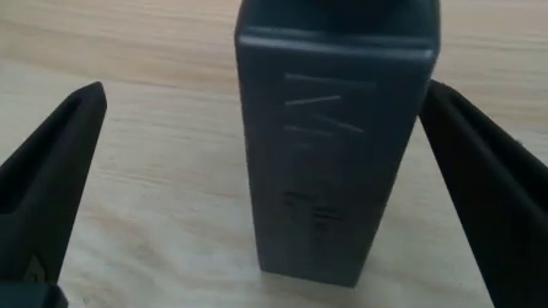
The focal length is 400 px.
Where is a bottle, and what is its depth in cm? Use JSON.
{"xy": [338, 26], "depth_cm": 6.7}
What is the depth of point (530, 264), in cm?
7.4
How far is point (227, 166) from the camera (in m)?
0.180
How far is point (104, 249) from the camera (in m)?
0.156
